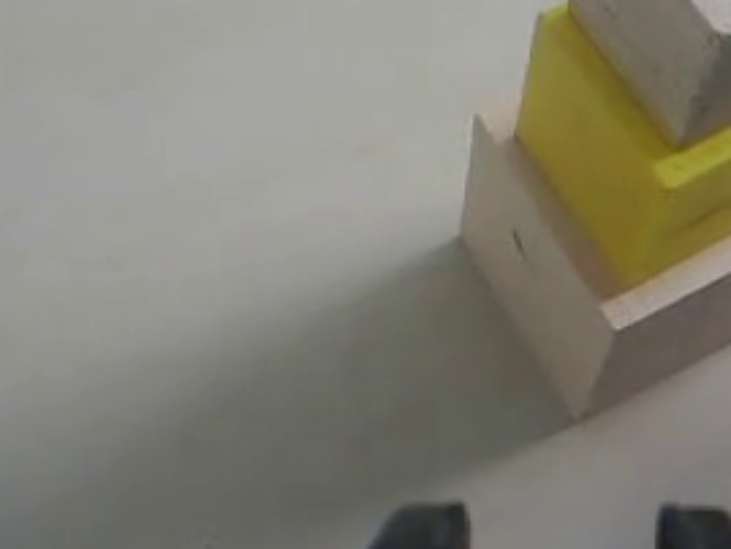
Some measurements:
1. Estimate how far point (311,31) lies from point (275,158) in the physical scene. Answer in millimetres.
58 mm
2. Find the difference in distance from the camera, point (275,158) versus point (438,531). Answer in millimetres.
376 mm
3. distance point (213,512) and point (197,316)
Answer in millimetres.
68 mm
